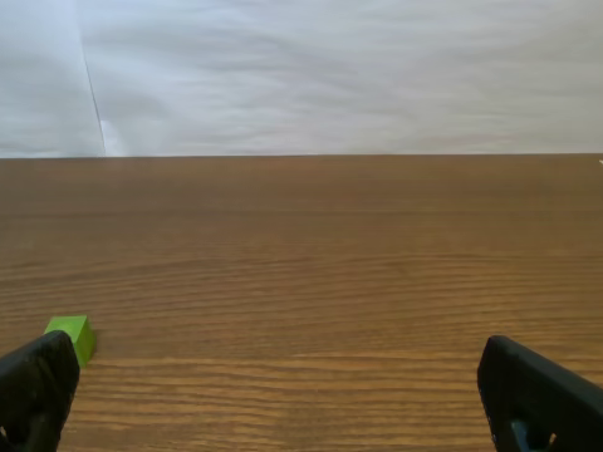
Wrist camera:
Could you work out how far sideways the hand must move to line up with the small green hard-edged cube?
0.155 m to the left
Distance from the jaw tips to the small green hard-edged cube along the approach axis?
Roughly 0.161 m
